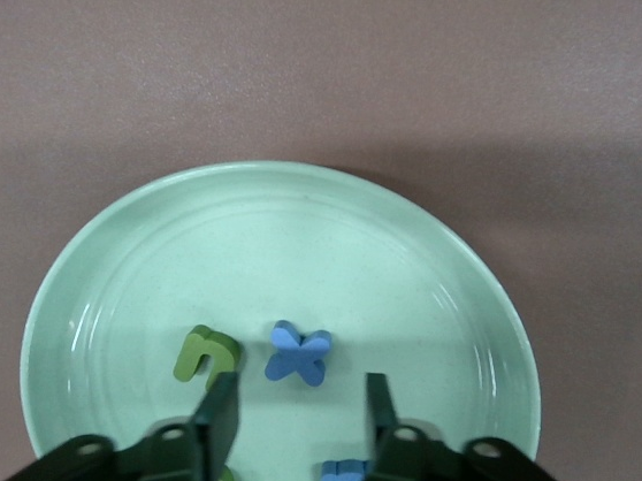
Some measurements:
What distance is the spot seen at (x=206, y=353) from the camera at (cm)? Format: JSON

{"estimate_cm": 18.7}

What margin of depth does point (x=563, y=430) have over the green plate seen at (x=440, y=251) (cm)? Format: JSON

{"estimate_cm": 3.4}

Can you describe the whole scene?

A pale green round plate sits on a plain brownish surface, with a few small green and blue shapes on it. Two dark gripper fingers reach in from the bottom edge, and a soft shadow falls across the surface on the right.

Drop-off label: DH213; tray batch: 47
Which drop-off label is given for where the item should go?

The drop-off label is DH213.

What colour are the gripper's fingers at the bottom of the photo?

The gripper's fingers are black.

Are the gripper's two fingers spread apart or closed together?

The gripper's two fingers are spread apart.

